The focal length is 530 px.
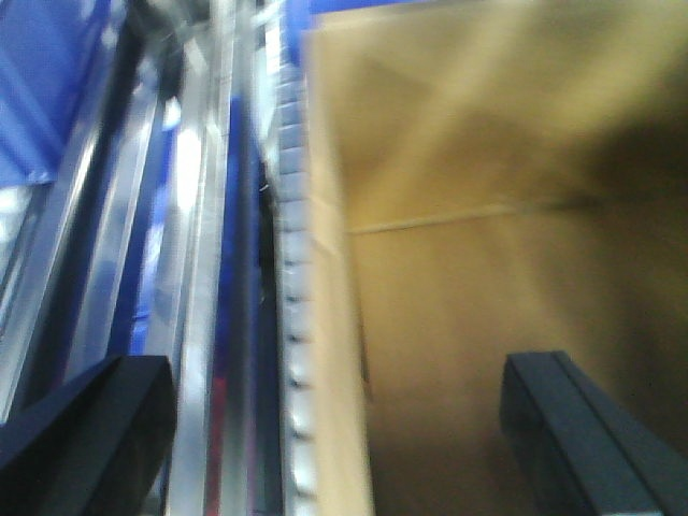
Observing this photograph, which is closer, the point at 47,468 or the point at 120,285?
the point at 47,468

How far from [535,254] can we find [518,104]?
0.13m

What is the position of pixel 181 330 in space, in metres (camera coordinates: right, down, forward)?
(-0.119, 0.076, 0.422)

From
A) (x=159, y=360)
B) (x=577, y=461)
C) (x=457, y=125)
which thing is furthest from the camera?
(x=457, y=125)

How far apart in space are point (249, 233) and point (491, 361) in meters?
0.24

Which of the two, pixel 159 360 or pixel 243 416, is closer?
pixel 159 360

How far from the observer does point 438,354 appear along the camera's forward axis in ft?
1.26

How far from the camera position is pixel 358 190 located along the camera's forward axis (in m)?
0.41

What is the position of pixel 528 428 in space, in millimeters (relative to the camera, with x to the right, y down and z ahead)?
(36, 35, 97)

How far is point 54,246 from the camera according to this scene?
48.3 cm

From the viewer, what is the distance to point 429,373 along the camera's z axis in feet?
1.24

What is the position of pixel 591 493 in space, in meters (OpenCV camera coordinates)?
(0.036, 0.036, 0.073)

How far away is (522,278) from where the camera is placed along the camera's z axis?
417mm

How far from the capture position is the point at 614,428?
84mm

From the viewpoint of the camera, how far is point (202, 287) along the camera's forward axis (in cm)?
44.5

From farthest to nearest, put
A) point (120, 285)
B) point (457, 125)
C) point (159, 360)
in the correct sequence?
point (120, 285) > point (457, 125) > point (159, 360)

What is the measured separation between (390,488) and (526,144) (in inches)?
10.06

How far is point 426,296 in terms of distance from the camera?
1.361ft

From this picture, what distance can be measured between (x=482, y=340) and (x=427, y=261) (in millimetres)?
77

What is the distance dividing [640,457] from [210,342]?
14.44 inches

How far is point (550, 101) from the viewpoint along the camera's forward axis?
1.187ft

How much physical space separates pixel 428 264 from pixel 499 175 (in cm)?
8.9

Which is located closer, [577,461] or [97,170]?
[577,461]
